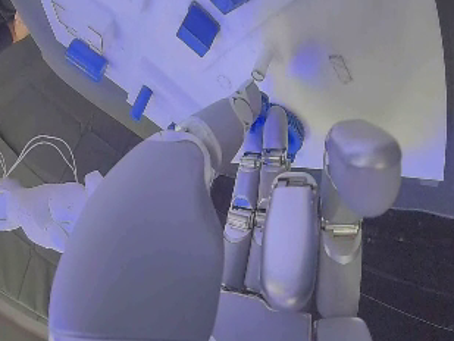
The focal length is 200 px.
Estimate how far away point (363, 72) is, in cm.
9.1
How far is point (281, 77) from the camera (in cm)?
13.4
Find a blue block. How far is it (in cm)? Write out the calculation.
Position in the image: (199, 30)
Edges: (185, 43), (209, 15)
Size in pixels = √((209 − 185)² + (43 − 15)²) = 37 px
True size ≈ 2.2 cm
Distance from the camera = focal length × true size / size in pixels = 200 × 2.2 / 37 = 11.9 cm
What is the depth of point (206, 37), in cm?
11.4
